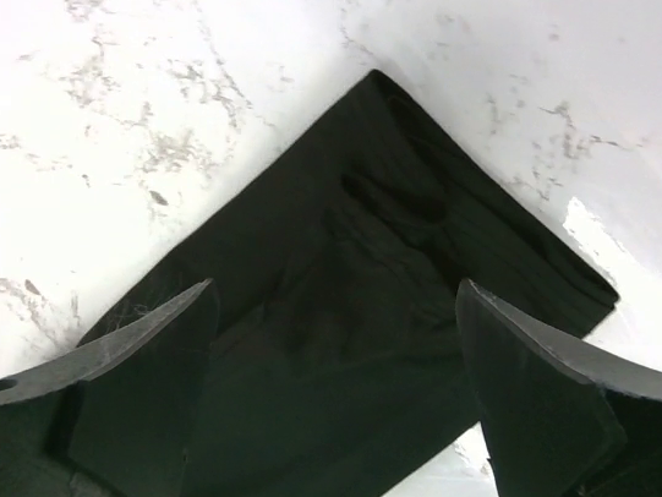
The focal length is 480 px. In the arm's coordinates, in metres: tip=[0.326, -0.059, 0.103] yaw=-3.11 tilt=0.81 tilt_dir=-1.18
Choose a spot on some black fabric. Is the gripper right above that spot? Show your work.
Black fabric: pixel (337, 261)
Where the gripper would land: (395, 255)
Error right in the image ≈ -0.030 m
Error up in the image ≈ -0.005 m
Image right, in the arm's axes = (cos(yaw), sin(yaw)) = (cos(-3.11), sin(-3.11)) = (-1.000, -0.032)
Image up, in the arm's axes = (-sin(yaw), cos(yaw)) = (0.032, -1.000)
Move = error right * image right + error up * image up = -0.030 * (-1.000, -0.032) + (-0.005) * (0.032, -1.000) = (0.030, 0.006) m
Target = tip + move = (0.326, -0.059) + (0.030, 0.006) = (0.356, -0.053) m
Length of the move = sqrt(0.030^2 + 0.006^2) = 0.031 m
Lined up (within 0.02 m)? 0.031 >= 0.02, so no
